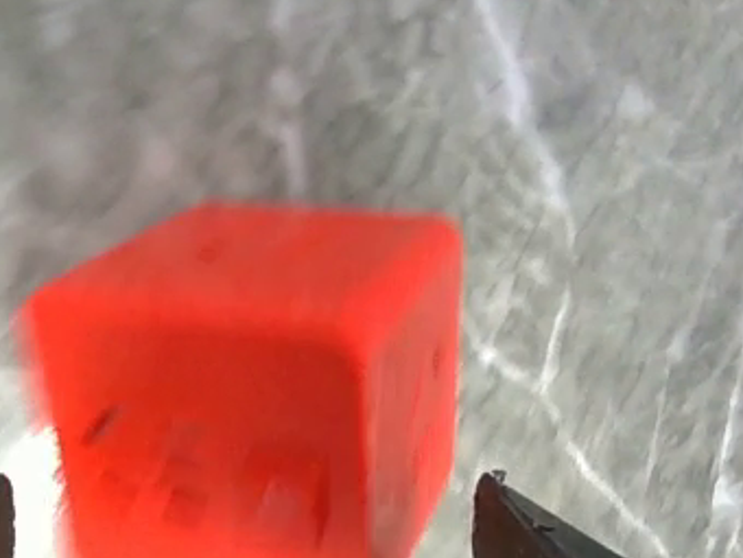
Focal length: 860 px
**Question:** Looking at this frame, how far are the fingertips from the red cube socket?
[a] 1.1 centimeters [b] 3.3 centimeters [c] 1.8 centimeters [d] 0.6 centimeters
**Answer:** b

